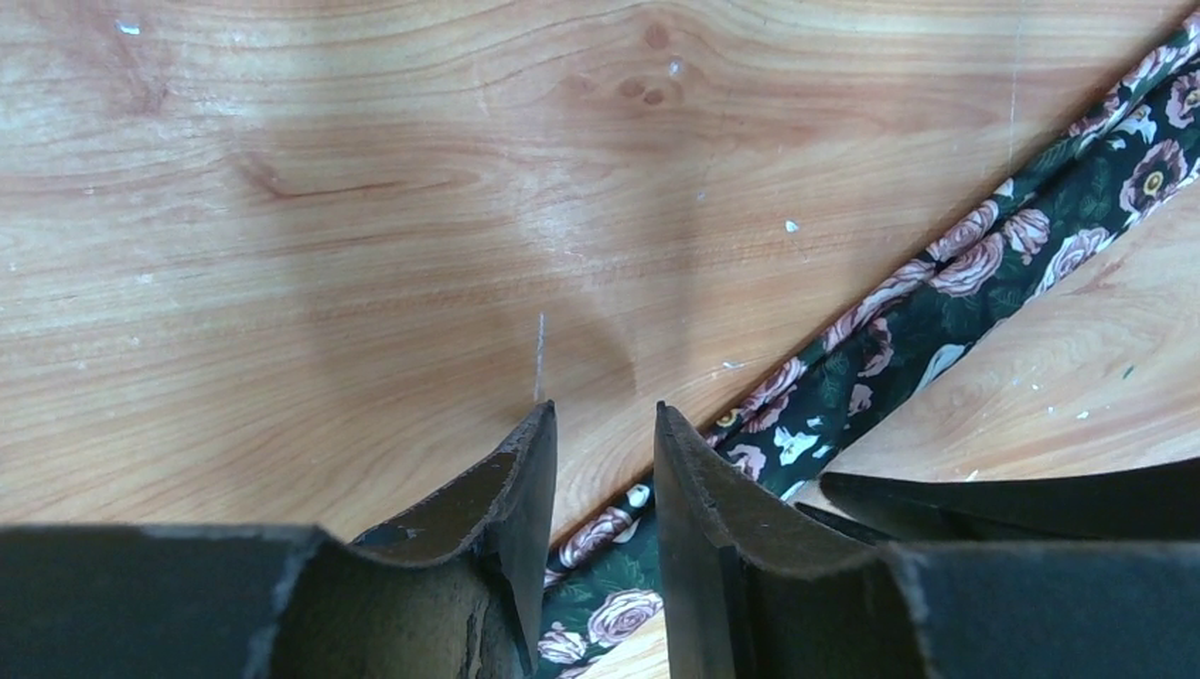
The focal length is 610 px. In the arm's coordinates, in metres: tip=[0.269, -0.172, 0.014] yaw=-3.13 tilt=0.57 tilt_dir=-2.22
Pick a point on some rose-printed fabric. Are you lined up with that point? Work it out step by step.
Rose-printed fabric: pixel (1118, 163)
Where the gripper would land: (594, 402)
Error right in the image ≈ 0.154 m
Error up in the image ≈ 0.055 m
Image right, in the arm's axes = (cos(yaw), sin(yaw)) = (cos(-3.13), sin(-3.13)) = (-1.000, -0.012)
Image up, in the arm's axes = (-sin(yaw), cos(yaw)) = (0.012, -1.000)
Move = error right × image right + error up × image up = 0.154 × (-1.000, -0.012) + 0.055 × (0.012, -1.000) = (-0.153, -0.057) m
Target = tip + move = (0.269, -0.172) + (-0.153, -0.057) = (0.116, -0.229) m
Distance to move = √((-0.153)² + (-0.057)²) = 0.163 m
Lined up (within 0.02 m)? 0.163 ≥ 0.02, so no
